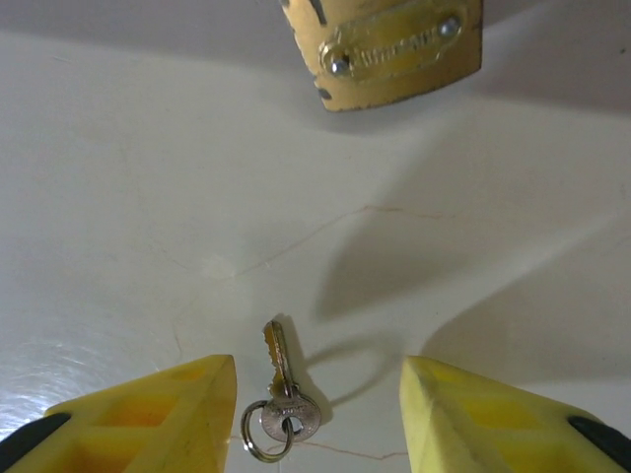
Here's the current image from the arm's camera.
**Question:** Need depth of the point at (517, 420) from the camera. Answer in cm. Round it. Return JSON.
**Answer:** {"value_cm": 7}

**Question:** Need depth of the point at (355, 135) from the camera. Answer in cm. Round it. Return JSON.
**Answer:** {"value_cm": 8}

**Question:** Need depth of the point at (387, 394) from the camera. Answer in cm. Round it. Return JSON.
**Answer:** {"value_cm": 10}

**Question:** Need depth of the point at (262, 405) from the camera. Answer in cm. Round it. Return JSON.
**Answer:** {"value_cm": 10}

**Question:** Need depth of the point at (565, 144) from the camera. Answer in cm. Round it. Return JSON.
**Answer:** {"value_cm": 8}

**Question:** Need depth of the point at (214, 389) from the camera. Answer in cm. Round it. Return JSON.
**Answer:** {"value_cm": 8}

